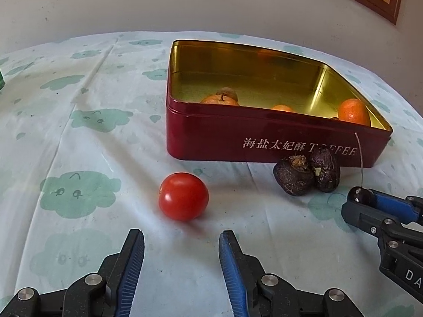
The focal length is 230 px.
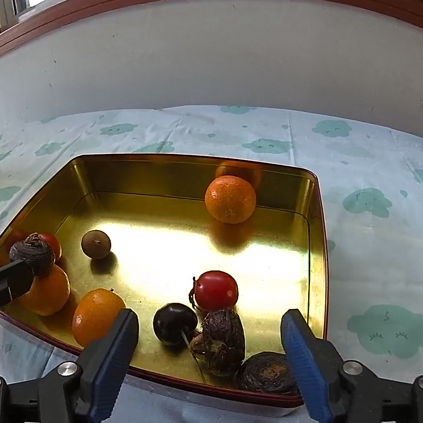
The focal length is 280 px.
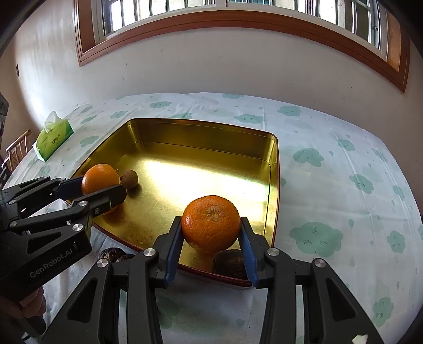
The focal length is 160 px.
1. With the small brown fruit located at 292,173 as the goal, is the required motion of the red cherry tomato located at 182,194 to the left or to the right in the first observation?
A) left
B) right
B
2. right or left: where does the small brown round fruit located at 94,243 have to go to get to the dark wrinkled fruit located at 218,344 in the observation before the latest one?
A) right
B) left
A
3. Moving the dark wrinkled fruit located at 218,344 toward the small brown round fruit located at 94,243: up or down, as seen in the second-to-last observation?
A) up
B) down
A
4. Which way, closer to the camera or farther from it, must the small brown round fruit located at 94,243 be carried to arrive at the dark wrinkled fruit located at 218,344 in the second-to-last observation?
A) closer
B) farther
A
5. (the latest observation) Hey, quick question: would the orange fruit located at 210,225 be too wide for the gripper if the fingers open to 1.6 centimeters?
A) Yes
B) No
A
